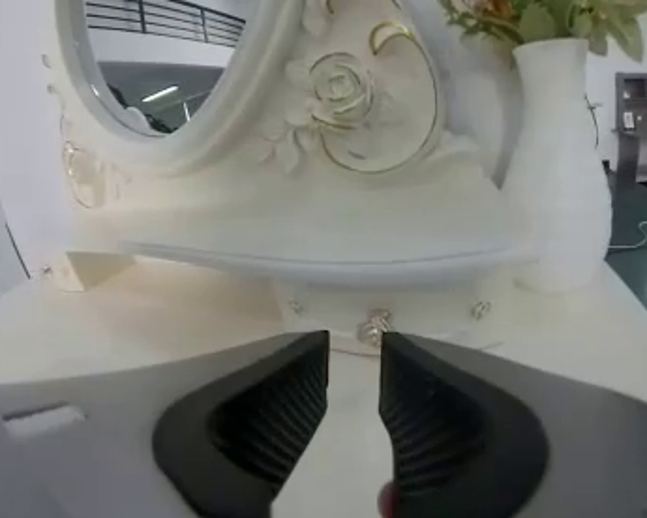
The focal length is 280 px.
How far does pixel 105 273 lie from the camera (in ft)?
1.464

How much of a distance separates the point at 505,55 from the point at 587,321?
23.9cm

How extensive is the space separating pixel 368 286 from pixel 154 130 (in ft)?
1.240

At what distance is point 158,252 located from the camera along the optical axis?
0.870ft

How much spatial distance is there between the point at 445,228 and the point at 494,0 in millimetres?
187

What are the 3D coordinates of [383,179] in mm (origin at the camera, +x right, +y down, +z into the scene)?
(57, -76, 260)

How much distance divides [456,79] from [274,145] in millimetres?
192

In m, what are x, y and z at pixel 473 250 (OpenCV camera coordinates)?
(0.085, -0.002, 0.150)

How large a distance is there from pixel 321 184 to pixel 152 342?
26.2cm

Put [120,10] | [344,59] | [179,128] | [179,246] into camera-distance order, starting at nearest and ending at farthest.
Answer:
[344,59], [179,246], [179,128], [120,10]

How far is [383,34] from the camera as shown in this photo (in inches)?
7.53

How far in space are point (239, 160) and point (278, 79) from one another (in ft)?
0.344

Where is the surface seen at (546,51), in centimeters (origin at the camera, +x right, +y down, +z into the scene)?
(16.2, -14.4, 13.2)

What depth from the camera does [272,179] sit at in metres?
0.306

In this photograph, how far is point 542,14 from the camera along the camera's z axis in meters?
0.113

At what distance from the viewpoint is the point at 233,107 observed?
10.57 inches

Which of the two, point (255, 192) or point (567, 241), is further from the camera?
point (255, 192)

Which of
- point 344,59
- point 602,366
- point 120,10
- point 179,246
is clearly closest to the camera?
point 602,366

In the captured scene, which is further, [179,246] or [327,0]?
[179,246]

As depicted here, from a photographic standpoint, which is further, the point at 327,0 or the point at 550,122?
the point at 327,0

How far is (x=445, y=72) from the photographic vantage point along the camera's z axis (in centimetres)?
19.5

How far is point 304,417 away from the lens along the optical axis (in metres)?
0.102

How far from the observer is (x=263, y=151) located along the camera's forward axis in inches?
11.48
